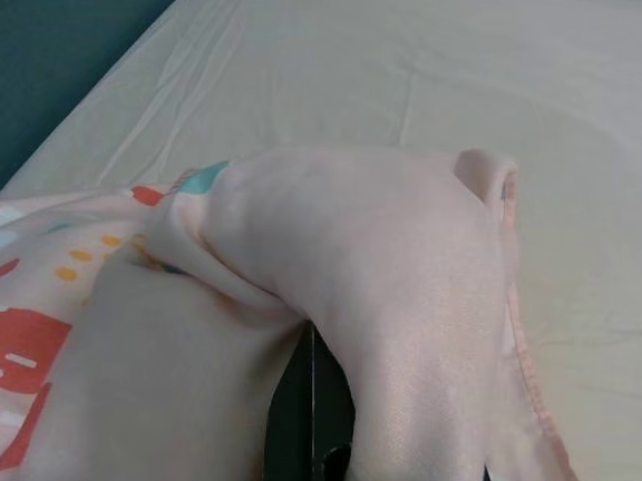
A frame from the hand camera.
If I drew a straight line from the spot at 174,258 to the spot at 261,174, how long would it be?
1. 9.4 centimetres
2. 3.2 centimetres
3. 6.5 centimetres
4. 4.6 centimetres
2. 3.2 centimetres
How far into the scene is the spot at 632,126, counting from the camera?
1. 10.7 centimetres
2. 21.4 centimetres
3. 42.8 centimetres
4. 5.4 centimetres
3. 42.8 centimetres
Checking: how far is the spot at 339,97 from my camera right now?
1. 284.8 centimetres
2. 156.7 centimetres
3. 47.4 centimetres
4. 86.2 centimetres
3. 47.4 centimetres
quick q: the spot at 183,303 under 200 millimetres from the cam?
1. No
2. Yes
2. Yes
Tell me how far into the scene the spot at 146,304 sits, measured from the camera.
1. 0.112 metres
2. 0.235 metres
1. 0.112 metres
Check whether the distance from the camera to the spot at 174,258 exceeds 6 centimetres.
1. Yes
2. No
1. Yes
